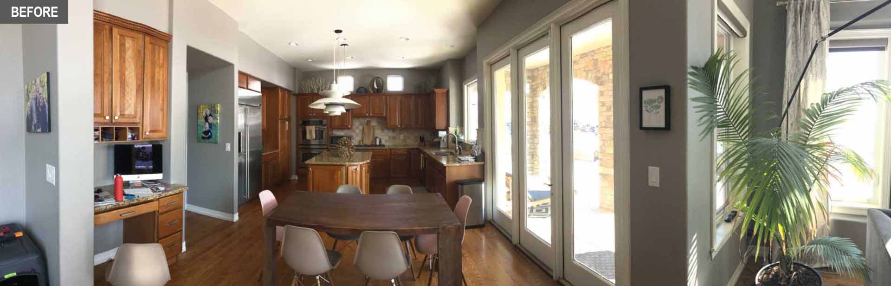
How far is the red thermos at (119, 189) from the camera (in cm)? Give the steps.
Edge pixels: (118, 174), (118, 201)
True size parallel to the image plane ≈ 22.4 cm
Apparent size = 201 - 174 = 27 px
Focal length ≈ 340 px
Distance from the camera = focal length · true size / apparent size = 340 · 22.4 / 27 = 282.1 cm
